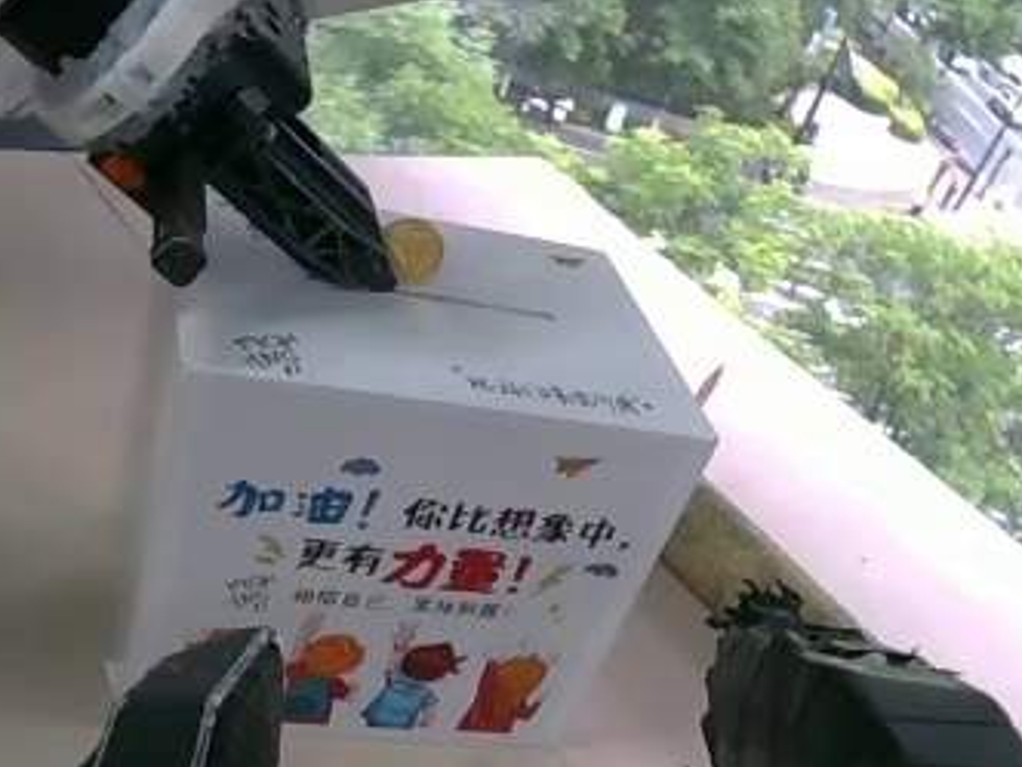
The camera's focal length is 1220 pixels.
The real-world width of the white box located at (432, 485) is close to 17 cm.
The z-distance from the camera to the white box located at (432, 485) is 38 cm.
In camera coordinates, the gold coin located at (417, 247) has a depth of 41 cm.
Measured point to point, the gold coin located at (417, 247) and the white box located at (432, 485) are 9 cm apart.
